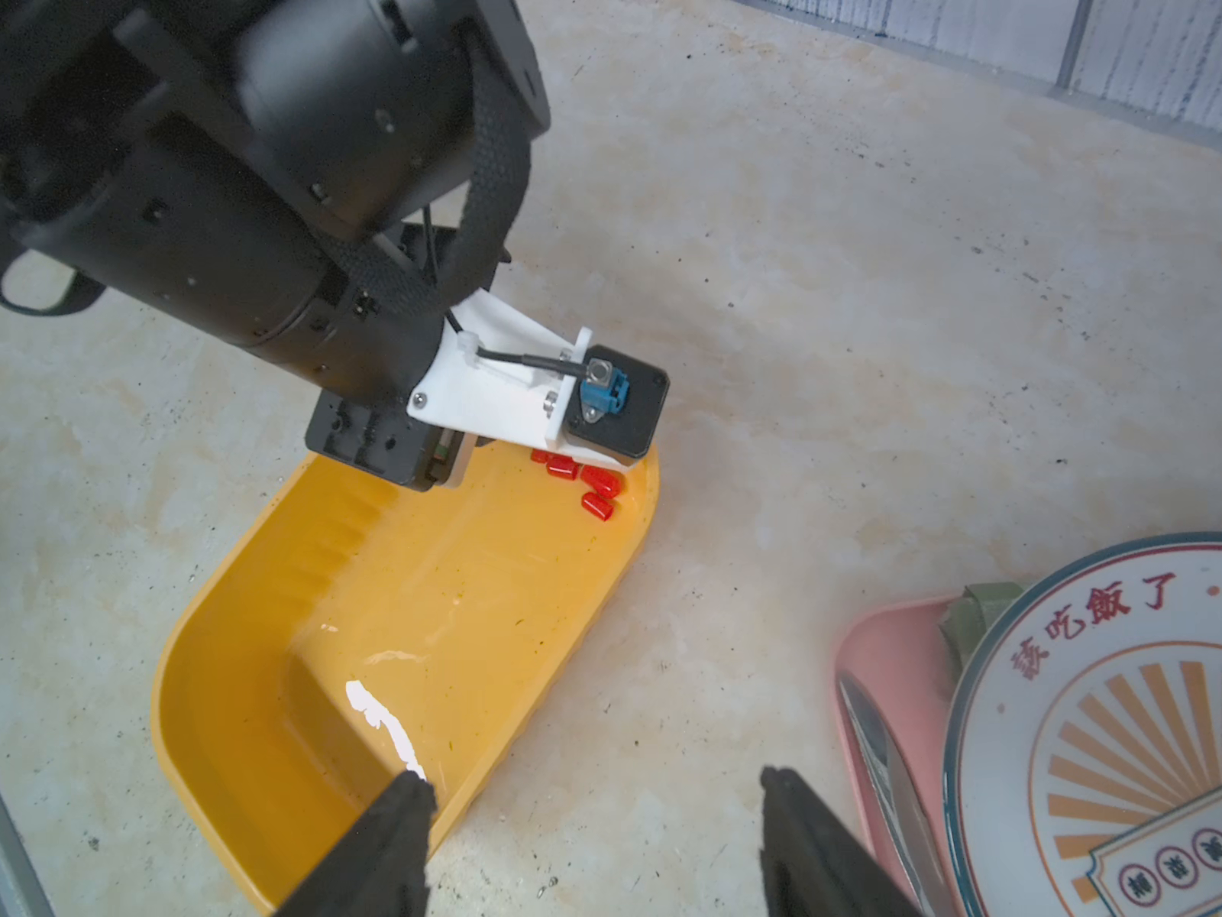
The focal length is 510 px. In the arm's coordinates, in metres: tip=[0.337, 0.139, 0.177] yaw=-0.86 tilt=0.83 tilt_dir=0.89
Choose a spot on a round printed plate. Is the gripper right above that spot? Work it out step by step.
Round printed plate: at (1146, 740)
Going straight down, the gripper lands at: (667, 722)
Error right in the picture ≈ 0.187 m
Error up in the picture ≈ 0.000 m
Picture right, in the arm's axes = (cos(yaw), sin(yaw)) = (cos(-0.86), sin(-0.86)) = (0.652, -0.758)
Picture up, in the arm's axes = (-sin(yaw), cos(yaw)) = (0.758, 0.652)
Move = error right × picture right + error up × picture up = 0.187 × (0.652, -0.758) + 0.000 × (0.758, 0.652) = (0.122, -0.142) m
Target = tip + move = (0.337, 0.139) + (0.122, -0.142) = (0.459, -0.003) m
Length of the move = √(0.122² + (-0.142)²) = 0.187 m
Lined up (within 0.02 m)? 0.187 ≥ 0.02, so no
